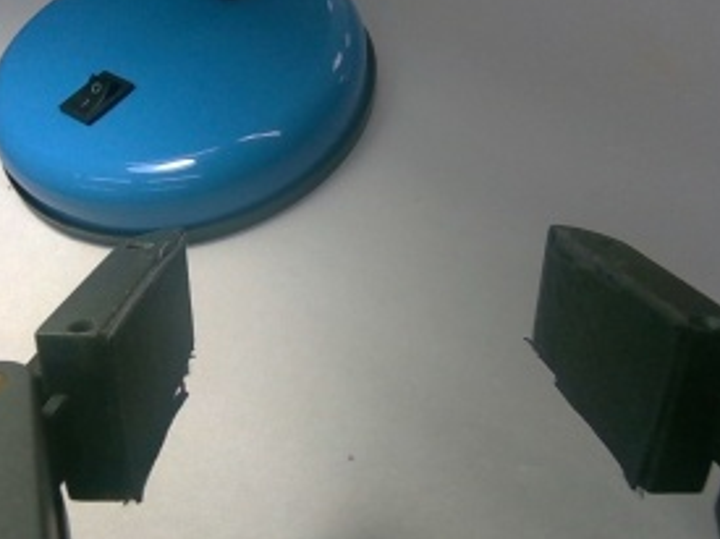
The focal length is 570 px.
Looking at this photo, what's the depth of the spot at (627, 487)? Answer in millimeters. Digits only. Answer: 135
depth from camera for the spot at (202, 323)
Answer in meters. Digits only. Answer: 0.16
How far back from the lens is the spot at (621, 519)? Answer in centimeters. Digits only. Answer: 13
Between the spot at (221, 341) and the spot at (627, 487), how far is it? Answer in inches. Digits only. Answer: 4
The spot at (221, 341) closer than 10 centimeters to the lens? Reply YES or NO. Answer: NO
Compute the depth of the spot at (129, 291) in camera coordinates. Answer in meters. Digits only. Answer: 0.08
